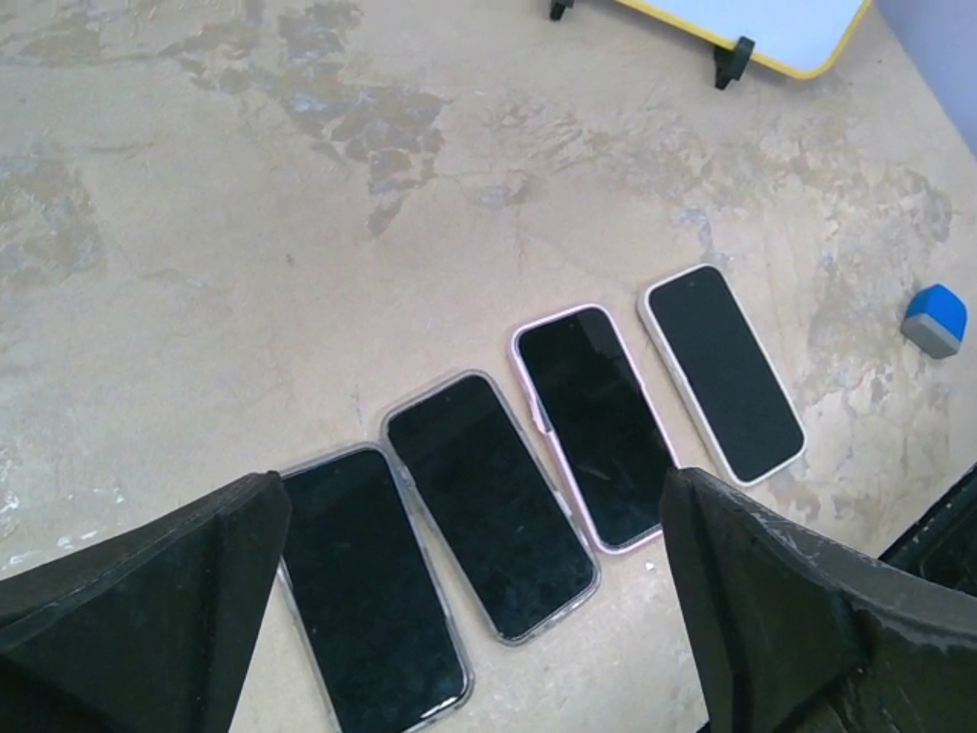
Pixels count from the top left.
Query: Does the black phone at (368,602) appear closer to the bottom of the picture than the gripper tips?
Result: yes
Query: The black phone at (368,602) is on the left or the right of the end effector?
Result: left
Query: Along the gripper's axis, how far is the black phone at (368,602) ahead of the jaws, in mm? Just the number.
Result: 62
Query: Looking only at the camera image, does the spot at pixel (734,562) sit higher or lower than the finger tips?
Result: lower
